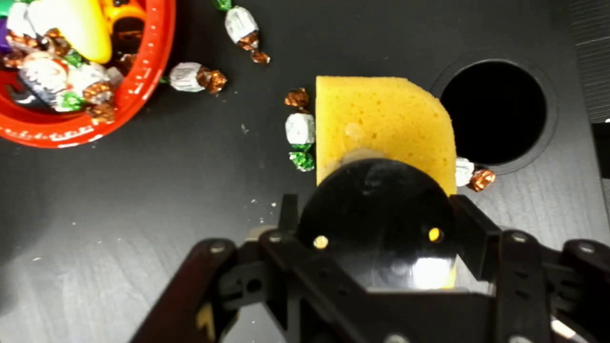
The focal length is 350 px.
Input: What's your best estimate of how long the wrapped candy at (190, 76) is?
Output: approximately 40mm
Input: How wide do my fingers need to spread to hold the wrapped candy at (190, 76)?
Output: approximately 20mm
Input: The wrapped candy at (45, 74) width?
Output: approximately 33mm
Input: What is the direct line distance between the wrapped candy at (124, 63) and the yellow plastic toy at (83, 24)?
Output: approximately 31mm
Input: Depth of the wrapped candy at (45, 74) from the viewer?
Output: approximately 224mm
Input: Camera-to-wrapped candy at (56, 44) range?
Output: approximately 224mm
